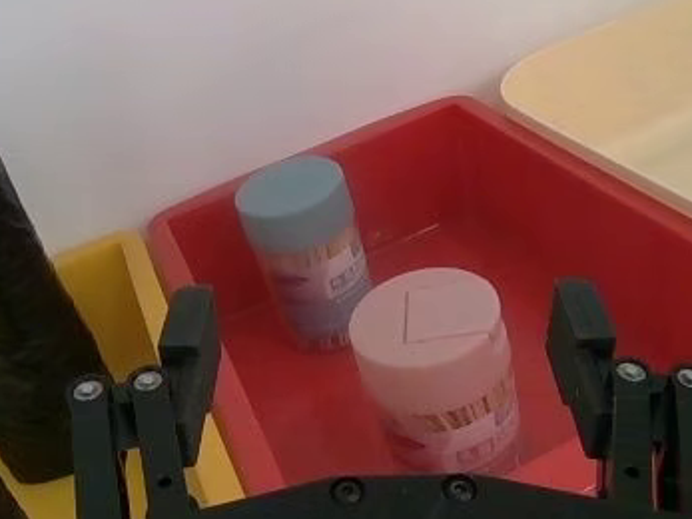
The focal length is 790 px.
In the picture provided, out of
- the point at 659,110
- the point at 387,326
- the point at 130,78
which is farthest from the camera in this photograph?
the point at 659,110

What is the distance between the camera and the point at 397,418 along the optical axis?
0.259 meters

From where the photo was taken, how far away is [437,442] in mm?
258

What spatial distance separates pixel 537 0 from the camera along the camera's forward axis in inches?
17.30

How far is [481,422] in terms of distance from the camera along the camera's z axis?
258mm

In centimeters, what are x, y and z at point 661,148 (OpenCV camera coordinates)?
(19.5, -6.9, 47.8)

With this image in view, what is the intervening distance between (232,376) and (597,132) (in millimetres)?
288

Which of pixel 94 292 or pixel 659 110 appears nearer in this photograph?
pixel 94 292

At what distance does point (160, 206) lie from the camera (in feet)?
1.293

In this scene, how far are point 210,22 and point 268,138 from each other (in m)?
0.066

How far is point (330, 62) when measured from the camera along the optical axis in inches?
15.80

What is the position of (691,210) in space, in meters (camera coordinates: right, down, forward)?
(0.134, -0.019, 0.301)

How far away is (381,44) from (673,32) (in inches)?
7.33

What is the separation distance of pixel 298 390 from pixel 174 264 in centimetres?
8.2

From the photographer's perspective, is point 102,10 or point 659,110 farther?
point 659,110

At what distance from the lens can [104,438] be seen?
0.461 ft

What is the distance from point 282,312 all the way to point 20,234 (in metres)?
0.125

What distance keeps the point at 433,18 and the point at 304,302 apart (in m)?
0.170

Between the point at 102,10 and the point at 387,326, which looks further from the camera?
the point at 102,10

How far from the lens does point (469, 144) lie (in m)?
0.430

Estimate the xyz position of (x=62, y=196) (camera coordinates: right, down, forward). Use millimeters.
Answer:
(-133, -30, 370)

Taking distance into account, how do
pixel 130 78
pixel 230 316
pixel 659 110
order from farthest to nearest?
1. pixel 659 110
2. pixel 230 316
3. pixel 130 78

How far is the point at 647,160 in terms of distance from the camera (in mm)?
473
